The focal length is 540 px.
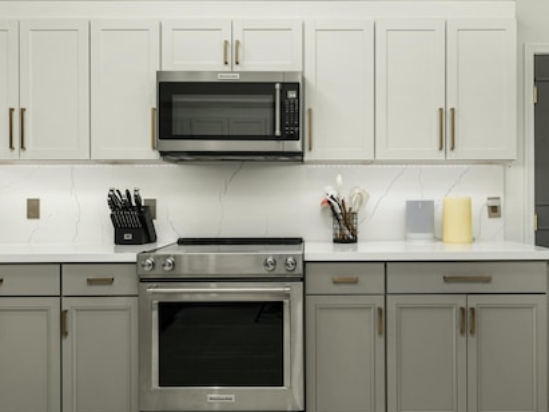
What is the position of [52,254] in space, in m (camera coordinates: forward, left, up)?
(2.63, 1.07, -0.24)

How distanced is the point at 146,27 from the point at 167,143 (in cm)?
66

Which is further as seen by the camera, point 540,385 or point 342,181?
point 342,181

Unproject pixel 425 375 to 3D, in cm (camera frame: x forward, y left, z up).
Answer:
(259, -73, -82)

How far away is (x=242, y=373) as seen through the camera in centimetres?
255

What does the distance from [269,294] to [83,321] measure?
2.98 ft

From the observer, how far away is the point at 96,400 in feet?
8.55

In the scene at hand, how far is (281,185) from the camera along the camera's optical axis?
327 centimetres

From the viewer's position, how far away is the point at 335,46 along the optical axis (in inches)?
116

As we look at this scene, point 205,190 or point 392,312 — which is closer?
point 392,312

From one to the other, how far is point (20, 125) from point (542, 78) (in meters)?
3.06

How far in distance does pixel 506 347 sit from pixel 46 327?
7.29ft

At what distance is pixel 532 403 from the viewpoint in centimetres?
257

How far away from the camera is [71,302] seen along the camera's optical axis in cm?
262

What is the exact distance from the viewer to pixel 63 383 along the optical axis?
2.61m

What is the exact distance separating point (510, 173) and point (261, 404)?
203 centimetres

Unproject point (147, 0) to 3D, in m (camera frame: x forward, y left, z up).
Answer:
(3.02, 0.70, 1.14)

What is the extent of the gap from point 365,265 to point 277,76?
3.51 feet

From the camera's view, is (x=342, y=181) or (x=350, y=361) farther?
(x=342, y=181)

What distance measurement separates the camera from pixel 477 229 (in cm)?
327

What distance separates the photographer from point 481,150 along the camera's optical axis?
2933 millimetres
